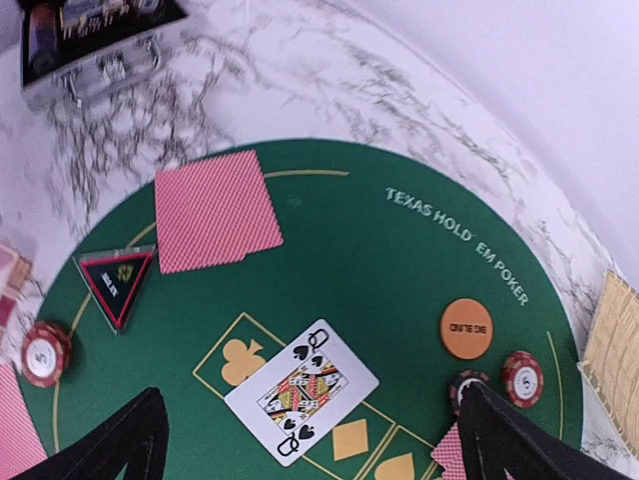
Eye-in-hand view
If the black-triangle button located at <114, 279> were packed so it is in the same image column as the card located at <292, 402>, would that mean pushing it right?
yes
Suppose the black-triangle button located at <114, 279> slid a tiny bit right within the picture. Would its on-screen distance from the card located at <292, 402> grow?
no
